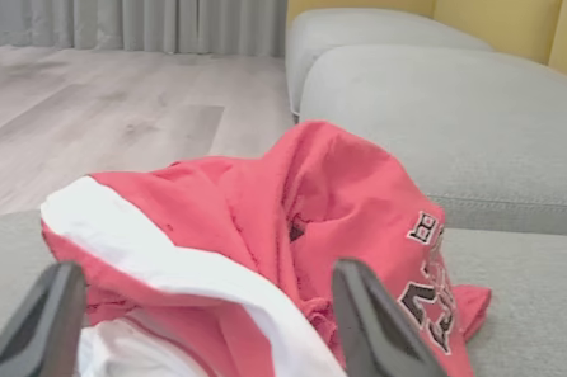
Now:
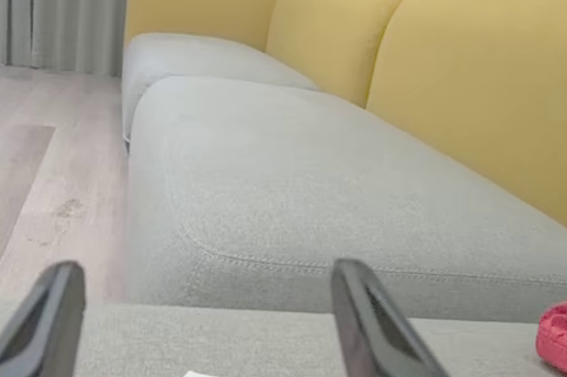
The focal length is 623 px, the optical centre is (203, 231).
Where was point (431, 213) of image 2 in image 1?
out of view
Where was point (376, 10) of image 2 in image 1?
out of view
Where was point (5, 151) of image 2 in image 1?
[181, 129]
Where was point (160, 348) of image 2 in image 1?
hidden
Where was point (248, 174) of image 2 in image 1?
[427, 124]
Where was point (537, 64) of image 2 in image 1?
out of view
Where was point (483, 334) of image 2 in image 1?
out of view
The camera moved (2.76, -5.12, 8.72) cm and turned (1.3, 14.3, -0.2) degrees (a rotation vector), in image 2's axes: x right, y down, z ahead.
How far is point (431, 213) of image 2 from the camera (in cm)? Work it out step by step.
In image 1: out of view, so can't triangulate
Depth by eye ≈ 72.7 cm
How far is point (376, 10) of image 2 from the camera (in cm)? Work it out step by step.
In image 1: out of view, so can't triangulate
Depth by eye ≈ 162.6 cm
